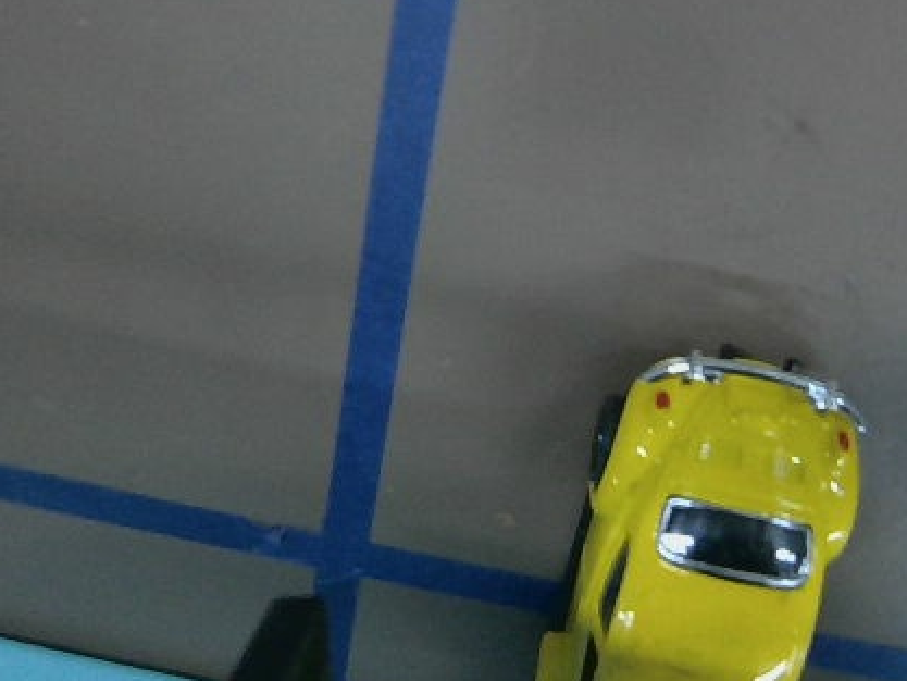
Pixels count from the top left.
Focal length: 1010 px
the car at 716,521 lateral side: Right
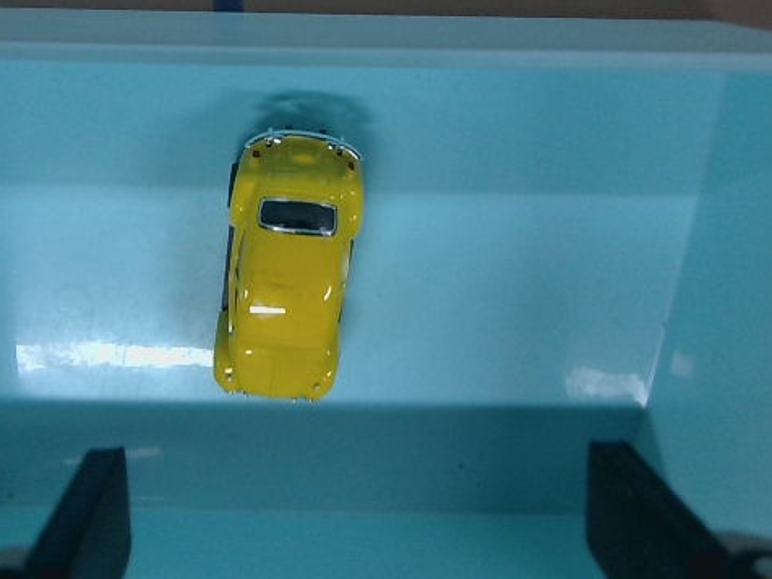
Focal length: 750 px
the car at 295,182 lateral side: Left
